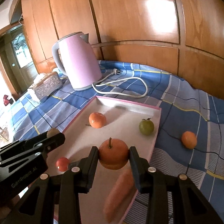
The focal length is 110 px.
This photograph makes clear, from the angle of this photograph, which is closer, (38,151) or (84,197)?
(38,151)

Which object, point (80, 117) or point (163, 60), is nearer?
point (80, 117)

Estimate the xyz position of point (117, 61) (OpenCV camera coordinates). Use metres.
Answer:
(0.024, -0.252, 0.493)

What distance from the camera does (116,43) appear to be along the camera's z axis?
434mm

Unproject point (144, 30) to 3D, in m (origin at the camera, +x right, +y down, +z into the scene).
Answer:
(0.127, -0.327, 0.322)

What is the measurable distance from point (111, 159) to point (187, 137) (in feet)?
0.562

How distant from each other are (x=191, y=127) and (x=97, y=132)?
0.765 ft

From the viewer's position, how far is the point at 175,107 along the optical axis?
0.890 ft

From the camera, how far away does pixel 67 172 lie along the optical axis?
6.9 centimetres

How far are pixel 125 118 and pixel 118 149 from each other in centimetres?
16.0

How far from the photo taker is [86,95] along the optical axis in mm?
392

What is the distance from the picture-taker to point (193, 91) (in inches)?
11.29

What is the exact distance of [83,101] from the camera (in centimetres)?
36.3

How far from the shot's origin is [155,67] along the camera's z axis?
0.404m

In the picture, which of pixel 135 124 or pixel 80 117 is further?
pixel 80 117

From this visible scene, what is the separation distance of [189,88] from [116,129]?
295mm

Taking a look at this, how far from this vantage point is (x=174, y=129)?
0.221m
